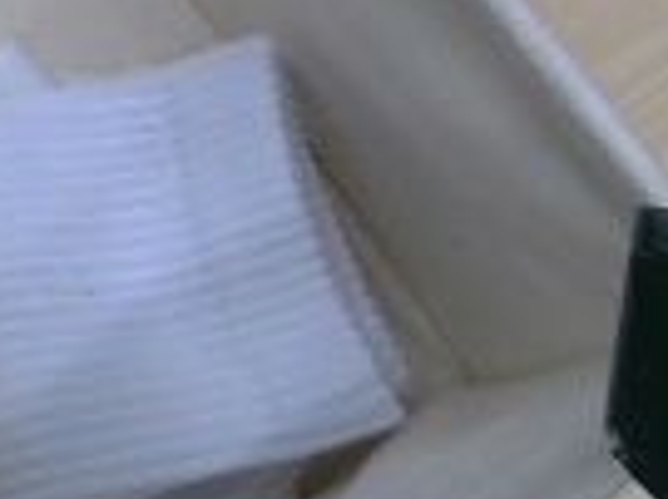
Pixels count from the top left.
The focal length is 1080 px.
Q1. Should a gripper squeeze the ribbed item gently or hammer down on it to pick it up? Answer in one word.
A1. Gently

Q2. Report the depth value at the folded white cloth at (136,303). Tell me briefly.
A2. Somewhere near 0.175 meters.

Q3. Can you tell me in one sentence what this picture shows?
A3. A blurry close-up shows a white ribbed fabric item lying in a pale, cream-colored box or tray, with a dark object at the right edge.

